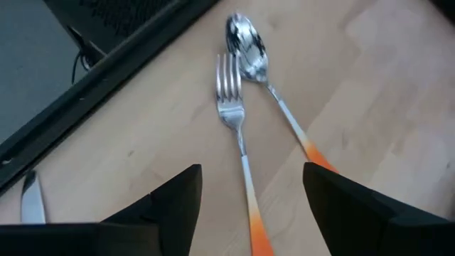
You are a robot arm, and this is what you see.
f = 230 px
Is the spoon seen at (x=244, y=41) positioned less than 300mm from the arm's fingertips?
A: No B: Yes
B
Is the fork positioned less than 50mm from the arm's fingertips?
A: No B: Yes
A
